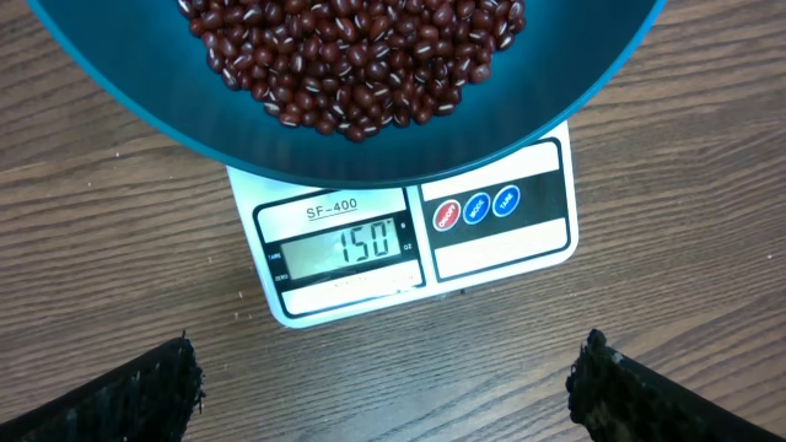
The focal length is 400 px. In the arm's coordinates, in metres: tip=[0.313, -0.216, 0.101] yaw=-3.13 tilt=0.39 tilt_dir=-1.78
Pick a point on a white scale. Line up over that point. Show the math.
White scale: at (361, 251)
Where the gripper would land: (375, 278)
Gap right in the image ≈ -0.007 m
Gap up in the image ≈ 0.013 m
Image right, in the arm's axes = (cos(yaw), sin(yaw)) = (cos(-3.13), sin(-3.13)) = (-1.000, -0.012)
Image up, in the arm's axes = (-sin(yaw), cos(yaw)) = (0.012, -1.000)
Move = gap right * image right + gap up * image up = -0.007 * (-1.000, -0.012) + 0.013 * (0.012, -1.000) = (0.007, -0.013) m
New position = tip + move = (0.313, -0.216) + (0.007, -0.013) = (0.320, -0.229) m
Length of the move = sqrt(0.007^2 + (-0.013)^2) = 0.015 m
Already lined up (within 0.02 m)? 0.015 < 0.02, so yes
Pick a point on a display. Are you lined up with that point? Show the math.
Display: at (326, 252)
Where the gripper would land: (375, 278)
Gap right in the image ≈ -0.023 m
Gap up in the image ≈ 0.012 m
Image right, in the arm's axes = (cos(yaw), sin(yaw)) = (cos(-3.13), sin(-3.13)) = (-1.000, -0.012)
Image up, in the arm's axes = (-sin(yaw), cos(yaw)) = (0.012, -1.000)
Move = gap right * image right + gap up * image up = -0.023 * (-1.000, -0.012) + 0.012 * (0.012, -1.000) = (0.023, -0.012) m
New position = tip + move = (0.313, -0.216) + (0.023, -0.012) = (0.336, -0.228) m
Length of the move = sqrt(0.023^2 + (-0.012)^2) = 0.026 m
Lined up (within 0.02 m)? 0.026 >= 0.02, so no
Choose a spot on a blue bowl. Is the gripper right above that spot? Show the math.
Blue bowl: at (124, 37)
Where the gripper would land: (375, 278)
Gap right in the image ≈ -0.072 m
Gap up in the image ≈ 0.082 m
Image right, in the arm's axes = (cos(yaw), sin(yaw)) = (cos(-3.13), sin(-3.13)) = (-1.000, -0.012)
Image up, in the arm's axes = (-sin(yaw), cos(yaw)) = (0.012, -1.000)
Move = gap right * image right + gap up * image up = -0.072 * (-1.000, -0.012) + 0.082 * (0.012, -1.000) = (0.073, -0.081) m
New position = tip + move = (0.313, -0.216) + (0.073, -0.081) = (0.386, -0.297) m
Length of the move = sqrt(0.073^2 + (-0.081)^2) = 0.109 m
Lined up (within 0.02 m)? 0.109 >= 0.02, so no
